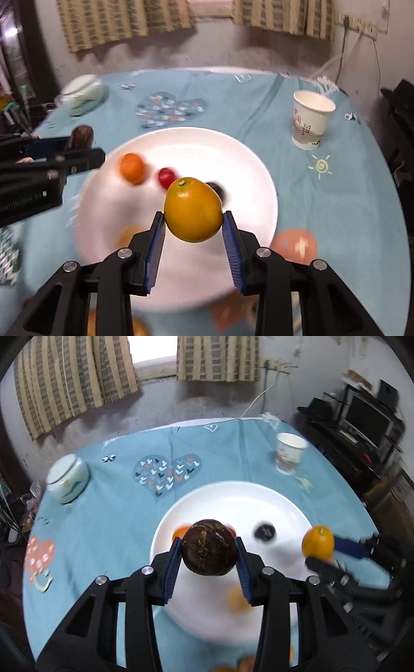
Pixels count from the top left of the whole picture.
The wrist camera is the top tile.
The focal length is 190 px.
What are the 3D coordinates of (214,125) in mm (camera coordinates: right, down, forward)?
(14, -79, 351)

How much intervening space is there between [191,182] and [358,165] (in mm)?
300

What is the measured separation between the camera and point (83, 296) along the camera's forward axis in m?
0.051

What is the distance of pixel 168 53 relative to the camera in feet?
3.035

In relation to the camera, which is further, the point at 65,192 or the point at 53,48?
the point at 53,48

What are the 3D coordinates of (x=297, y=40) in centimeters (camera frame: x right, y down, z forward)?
(46.3, -62.5, 72.0)

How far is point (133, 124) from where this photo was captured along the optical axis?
0.372 m

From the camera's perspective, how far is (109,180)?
0.860 feet

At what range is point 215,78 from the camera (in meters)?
0.467

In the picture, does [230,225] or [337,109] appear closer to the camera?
[230,225]

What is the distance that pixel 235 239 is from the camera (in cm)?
8.6

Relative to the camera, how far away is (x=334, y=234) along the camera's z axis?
19.3cm

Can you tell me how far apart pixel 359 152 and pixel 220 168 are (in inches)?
10.28

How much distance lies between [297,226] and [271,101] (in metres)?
0.295

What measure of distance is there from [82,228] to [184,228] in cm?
17.6

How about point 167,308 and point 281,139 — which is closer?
point 167,308

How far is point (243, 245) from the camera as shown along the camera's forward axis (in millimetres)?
82
